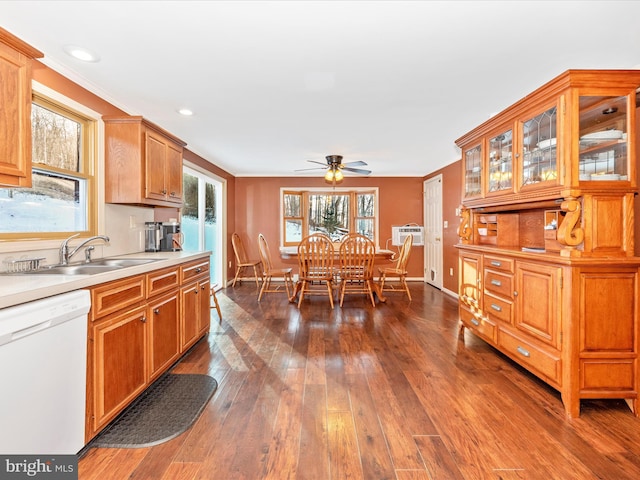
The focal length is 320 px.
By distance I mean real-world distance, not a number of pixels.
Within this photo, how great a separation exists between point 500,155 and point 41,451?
343cm

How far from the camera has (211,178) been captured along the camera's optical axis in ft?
17.1

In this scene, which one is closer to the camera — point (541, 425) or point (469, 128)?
point (541, 425)

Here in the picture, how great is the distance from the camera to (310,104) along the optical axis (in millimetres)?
2893

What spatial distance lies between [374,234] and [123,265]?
5.01 meters

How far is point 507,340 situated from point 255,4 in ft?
9.22

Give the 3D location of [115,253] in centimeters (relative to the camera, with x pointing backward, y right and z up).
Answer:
(-275, -178, -12)

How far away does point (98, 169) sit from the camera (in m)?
2.58

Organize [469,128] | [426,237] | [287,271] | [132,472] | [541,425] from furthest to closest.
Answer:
[426,237] → [287,271] → [469,128] → [541,425] → [132,472]

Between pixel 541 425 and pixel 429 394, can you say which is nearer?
pixel 541 425

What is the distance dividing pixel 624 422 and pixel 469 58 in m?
2.41

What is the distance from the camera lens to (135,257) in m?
2.62

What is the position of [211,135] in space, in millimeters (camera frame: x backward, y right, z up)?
(-3840, -1322, 1273)

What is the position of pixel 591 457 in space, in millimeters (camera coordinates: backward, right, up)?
(-1528, 1317, -1055)

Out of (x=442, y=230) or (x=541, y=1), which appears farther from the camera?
(x=442, y=230)

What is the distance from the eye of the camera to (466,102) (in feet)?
9.39

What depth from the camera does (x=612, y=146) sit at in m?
1.99

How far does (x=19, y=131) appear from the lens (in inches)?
63.2

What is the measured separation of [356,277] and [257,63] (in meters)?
2.93

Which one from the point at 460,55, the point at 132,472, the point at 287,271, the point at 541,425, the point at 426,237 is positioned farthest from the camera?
the point at 426,237

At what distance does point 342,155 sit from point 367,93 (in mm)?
2167

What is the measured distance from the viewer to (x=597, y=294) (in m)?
1.89

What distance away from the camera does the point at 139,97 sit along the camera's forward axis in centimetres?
277
